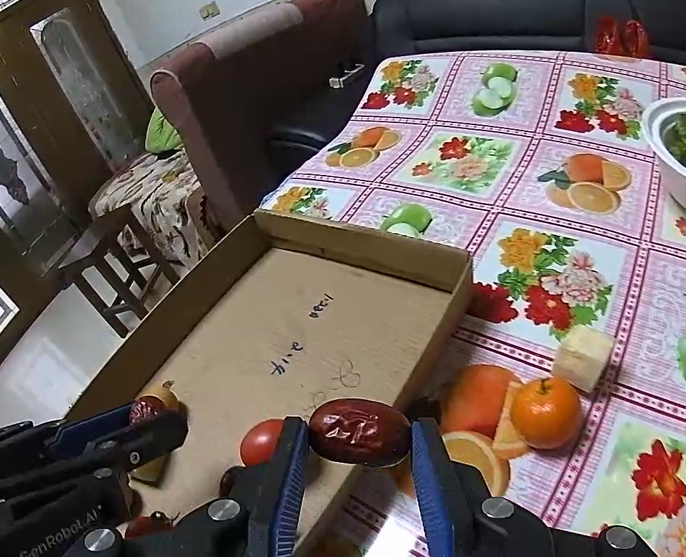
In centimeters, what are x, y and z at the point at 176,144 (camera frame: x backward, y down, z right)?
(-225.9, -80.3, -97.1)

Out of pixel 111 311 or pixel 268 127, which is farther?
pixel 111 311

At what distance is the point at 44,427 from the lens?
15.8 centimetres

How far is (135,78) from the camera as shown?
2758 mm

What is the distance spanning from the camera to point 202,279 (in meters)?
0.340

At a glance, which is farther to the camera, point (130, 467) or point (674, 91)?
point (674, 91)

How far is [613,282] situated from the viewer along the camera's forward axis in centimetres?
23.7

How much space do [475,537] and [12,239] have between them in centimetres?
322.5

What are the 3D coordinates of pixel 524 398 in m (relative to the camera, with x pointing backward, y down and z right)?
(-0.182, 0.056, 0.087)

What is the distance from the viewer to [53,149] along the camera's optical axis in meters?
2.377

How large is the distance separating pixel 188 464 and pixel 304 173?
1.088ft

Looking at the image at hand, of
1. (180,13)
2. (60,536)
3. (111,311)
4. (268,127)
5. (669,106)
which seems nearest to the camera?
(60,536)

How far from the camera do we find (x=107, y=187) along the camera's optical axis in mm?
2371

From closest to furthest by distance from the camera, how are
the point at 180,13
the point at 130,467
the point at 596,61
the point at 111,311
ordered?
the point at 130,467 < the point at 596,61 < the point at 111,311 < the point at 180,13

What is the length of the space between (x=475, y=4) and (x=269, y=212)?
1.334 m

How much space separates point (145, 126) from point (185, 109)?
7.248ft

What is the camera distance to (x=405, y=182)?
0.389 metres

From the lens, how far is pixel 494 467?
18.7cm

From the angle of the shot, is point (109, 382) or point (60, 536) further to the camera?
point (109, 382)

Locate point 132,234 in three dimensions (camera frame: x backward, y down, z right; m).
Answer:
(-1.834, -0.231, -1.005)

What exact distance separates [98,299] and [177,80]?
42.98 inches

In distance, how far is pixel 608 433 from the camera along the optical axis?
175 mm

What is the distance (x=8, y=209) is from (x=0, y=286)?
53.2cm
